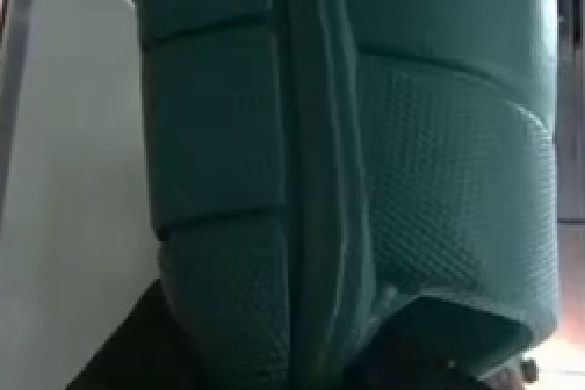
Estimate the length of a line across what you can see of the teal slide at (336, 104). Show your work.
Actual size ≈ 5.4 cm
Edge pixels: (147, 119), (552, 88)
Size in pixels = √((552 - 147)² + (119 - 88)²) = 406 px
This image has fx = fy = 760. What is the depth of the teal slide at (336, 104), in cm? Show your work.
Distance from the camera = focal length · actual size / size in pixels = 760 · 5.4 / 406 = 10.1 cm
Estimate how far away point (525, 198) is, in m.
0.096
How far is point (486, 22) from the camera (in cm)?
9.7
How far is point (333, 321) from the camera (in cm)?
8.4
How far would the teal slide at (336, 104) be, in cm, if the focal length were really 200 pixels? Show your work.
Distance from the camera = focal length · actual size / size in pixels = 200 · 5.4 / 406 = 2.7 cm
